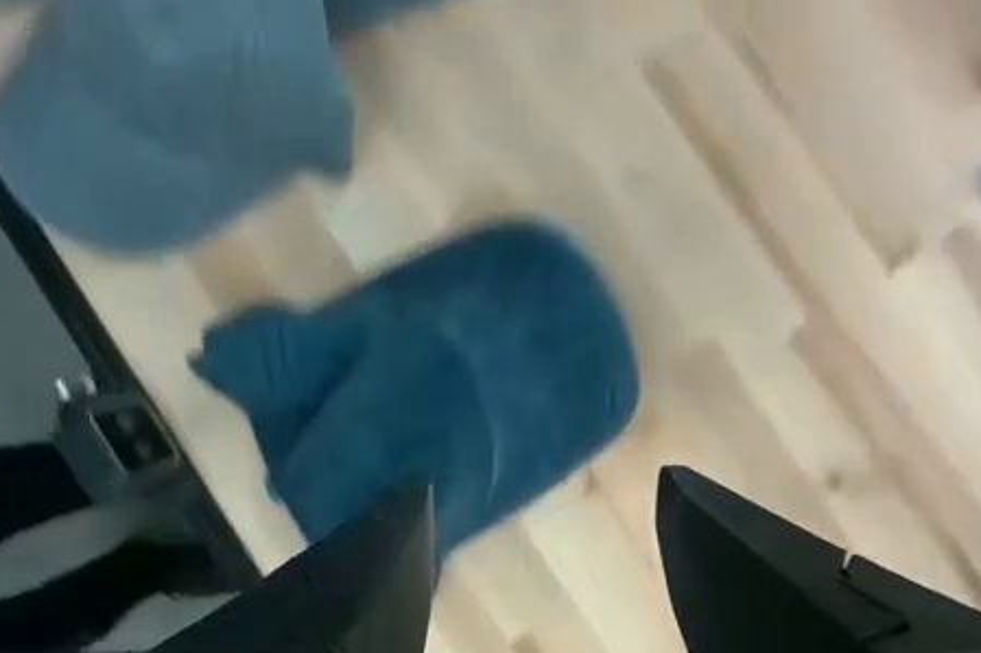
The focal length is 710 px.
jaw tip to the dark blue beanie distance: 23.1 centimetres.
